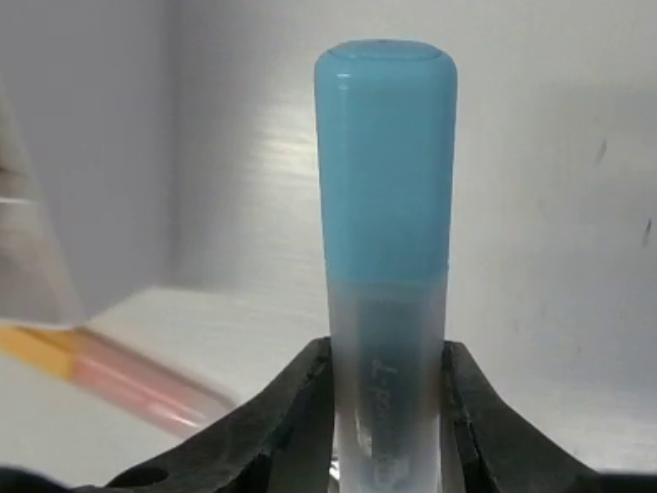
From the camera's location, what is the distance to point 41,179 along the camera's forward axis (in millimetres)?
215

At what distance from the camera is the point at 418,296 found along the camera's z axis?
12.4 centimetres

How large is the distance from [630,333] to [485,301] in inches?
2.45

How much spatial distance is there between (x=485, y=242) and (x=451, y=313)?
1.34 inches

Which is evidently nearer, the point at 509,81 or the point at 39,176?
the point at 39,176

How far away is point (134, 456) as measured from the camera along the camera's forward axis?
33.4 cm

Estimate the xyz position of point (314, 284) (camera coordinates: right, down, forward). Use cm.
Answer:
(-0.5, 1.7, 29.6)

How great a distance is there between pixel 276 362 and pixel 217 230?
2.56 inches

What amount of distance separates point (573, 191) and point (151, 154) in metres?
0.172

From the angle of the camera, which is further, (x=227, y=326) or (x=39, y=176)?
(x=227, y=326)

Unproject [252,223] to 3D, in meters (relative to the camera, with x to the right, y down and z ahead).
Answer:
(-0.033, -0.010, 0.300)

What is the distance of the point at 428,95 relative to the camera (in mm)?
107

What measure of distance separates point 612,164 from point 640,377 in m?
0.091

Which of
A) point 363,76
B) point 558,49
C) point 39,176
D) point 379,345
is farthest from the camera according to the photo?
point 558,49

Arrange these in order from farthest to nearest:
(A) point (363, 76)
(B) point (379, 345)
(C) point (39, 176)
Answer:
(C) point (39, 176) → (B) point (379, 345) → (A) point (363, 76)

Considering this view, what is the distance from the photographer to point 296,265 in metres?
0.297

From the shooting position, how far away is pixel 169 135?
29.3 centimetres

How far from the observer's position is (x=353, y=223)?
11.7cm

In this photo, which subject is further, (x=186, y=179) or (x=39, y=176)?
(x=186, y=179)

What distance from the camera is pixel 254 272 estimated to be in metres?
0.303

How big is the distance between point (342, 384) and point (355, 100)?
0.060 metres

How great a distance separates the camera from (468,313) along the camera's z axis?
27.9 centimetres

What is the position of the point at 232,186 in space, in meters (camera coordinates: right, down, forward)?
(-0.041, -0.026, 0.300)
